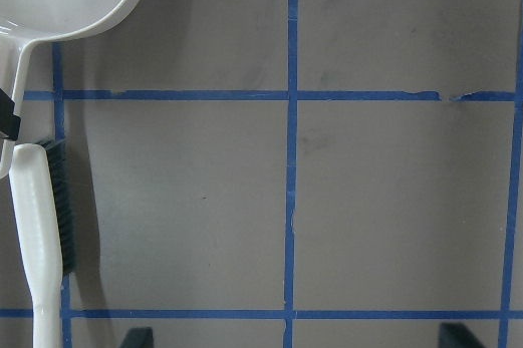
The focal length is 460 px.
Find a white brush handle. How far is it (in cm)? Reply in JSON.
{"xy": [32, 195], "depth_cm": 44.1}
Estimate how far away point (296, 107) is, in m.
0.484
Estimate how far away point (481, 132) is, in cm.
48.7
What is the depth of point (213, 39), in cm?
47.7
